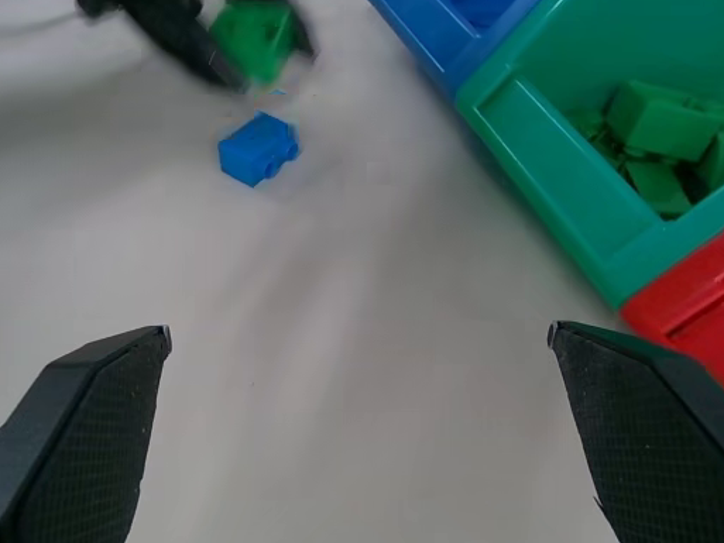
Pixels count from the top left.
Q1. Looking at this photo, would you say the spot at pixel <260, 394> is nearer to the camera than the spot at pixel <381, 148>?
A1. Yep

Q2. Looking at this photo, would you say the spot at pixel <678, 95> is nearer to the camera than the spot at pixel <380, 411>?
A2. Nope

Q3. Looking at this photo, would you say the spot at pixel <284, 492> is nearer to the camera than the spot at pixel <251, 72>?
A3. Yep

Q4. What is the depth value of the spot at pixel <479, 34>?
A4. 259 mm

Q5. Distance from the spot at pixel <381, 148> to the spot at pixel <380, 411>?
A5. 140 mm

